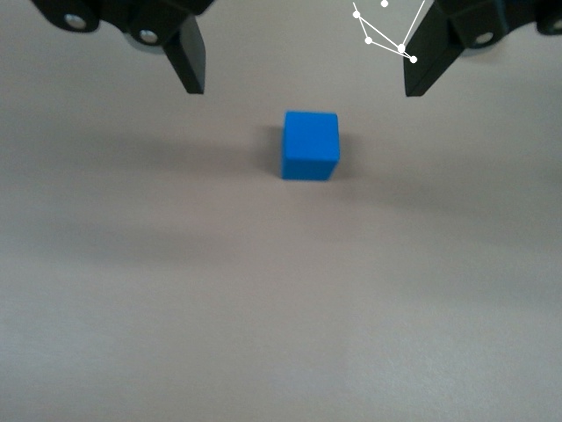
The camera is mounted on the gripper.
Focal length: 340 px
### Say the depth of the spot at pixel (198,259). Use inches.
Roughly 12.3 in from the viewpoint.

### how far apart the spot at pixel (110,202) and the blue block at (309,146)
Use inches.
Roughly 7.7 in in a straight line.

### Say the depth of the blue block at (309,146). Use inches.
The camera is 11.9 in from the blue block at (309,146).

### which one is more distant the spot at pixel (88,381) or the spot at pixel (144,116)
That would be the spot at pixel (144,116).

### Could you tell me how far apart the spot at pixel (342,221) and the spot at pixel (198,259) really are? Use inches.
5.6 in or so.

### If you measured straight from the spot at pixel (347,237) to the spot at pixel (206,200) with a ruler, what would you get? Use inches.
Around 5.6 in, point to point.

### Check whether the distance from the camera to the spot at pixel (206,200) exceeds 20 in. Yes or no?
No

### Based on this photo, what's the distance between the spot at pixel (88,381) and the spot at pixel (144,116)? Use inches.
roughly 9.9 in

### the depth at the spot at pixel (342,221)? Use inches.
13.2 in.

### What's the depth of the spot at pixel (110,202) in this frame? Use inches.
Estimated at 12.7 in.

